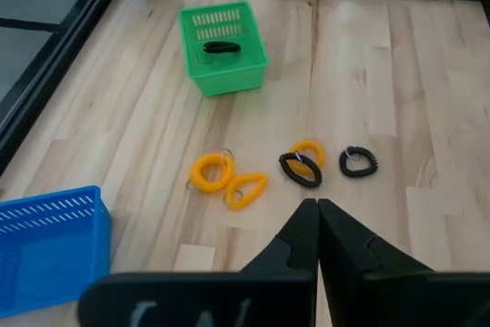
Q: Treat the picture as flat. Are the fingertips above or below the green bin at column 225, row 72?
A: The fingertips appear below the green bin at column 225, row 72 in the picture.
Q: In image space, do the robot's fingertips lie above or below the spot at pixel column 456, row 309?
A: In the frame, the robot's fingertips are above the spot at pixel column 456, row 309.
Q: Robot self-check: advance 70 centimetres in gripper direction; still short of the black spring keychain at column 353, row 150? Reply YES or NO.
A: NO.
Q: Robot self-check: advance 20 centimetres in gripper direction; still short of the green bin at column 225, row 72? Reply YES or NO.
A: YES.
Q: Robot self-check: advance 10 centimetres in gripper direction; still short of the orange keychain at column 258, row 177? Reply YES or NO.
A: YES.
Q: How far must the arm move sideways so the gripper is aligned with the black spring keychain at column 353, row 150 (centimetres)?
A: 8 centimetres to the right to line up with the black spring keychain at column 353, row 150.
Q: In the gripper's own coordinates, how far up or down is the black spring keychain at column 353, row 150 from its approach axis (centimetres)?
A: The up/down offset of the black spring keychain at column 353, row 150 from the tool axis, in the gripper's frame, is 7 centimetres down.
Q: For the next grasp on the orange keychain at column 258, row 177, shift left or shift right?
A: Looks like left.
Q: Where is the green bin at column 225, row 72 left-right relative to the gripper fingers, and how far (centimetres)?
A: That's 10 centimetres to the left.
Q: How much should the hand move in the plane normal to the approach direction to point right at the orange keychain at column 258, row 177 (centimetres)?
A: To center the orange keychain at column 258, row 177 on the tool axis, the gripper moves 5 centimetres to the left and 10 centimetres down.
